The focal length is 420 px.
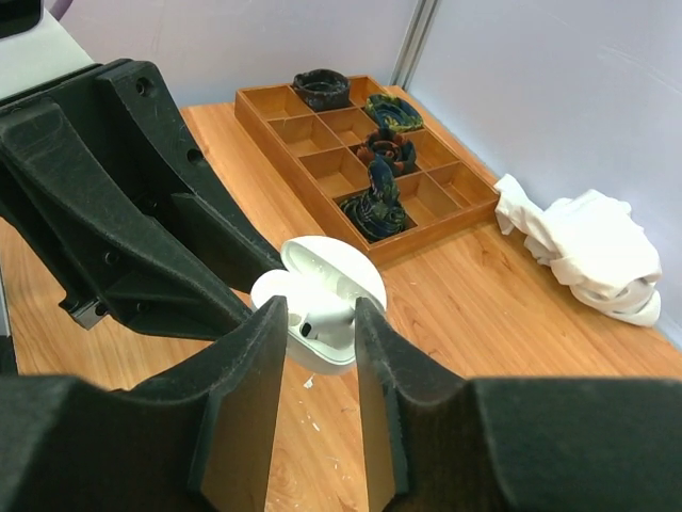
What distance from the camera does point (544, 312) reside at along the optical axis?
1.791 ft

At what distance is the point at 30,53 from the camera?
145 millimetres

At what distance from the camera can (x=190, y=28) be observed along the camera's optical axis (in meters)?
0.600

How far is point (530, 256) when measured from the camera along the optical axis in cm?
61.1

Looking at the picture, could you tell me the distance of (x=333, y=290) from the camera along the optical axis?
0.156 metres

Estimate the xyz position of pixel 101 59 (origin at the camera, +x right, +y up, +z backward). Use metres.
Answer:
(-0.327, 0.269, -0.569)

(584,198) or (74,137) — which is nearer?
(74,137)

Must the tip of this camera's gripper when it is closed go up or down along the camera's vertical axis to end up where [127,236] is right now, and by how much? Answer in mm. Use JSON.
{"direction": "up", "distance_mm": 26}

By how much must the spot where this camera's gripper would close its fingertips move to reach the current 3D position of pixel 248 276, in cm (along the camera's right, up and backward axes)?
(-3.2, 0.9, -2.9)

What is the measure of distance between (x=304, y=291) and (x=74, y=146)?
0.309ft

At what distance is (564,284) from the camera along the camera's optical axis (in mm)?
534

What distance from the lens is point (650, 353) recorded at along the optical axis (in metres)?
0.542

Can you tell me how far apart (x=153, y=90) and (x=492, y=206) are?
53.6cm

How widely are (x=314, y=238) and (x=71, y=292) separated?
11.3 cm

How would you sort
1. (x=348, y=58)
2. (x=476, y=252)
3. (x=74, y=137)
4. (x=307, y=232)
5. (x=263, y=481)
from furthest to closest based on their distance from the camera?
1. (x=348, y=58)
2. (x=476, y=252)
3. (x=307, y=232)
4. (x=74, y=137)
5. (x=263, y=481)

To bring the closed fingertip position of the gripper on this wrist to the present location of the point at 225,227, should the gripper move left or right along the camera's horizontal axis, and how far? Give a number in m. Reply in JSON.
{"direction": "left", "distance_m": 0.040}

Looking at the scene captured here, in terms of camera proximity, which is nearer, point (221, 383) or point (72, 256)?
point (221, 383)

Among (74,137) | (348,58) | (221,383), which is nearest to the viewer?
(221,383)

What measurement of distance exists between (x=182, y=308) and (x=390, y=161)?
17.02 inches

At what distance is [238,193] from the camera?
55.4 centimetres

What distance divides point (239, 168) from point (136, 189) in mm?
429

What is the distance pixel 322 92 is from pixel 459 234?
0.295 metres

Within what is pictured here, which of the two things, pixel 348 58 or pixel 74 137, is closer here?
pixel 74 137

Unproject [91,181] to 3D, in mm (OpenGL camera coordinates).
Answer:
(-86, 25, -144)

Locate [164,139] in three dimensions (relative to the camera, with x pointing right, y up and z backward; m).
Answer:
(-0.069, 0.045, -0.164)

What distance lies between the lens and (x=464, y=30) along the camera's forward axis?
0.738 m

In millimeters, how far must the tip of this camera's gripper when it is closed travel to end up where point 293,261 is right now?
23
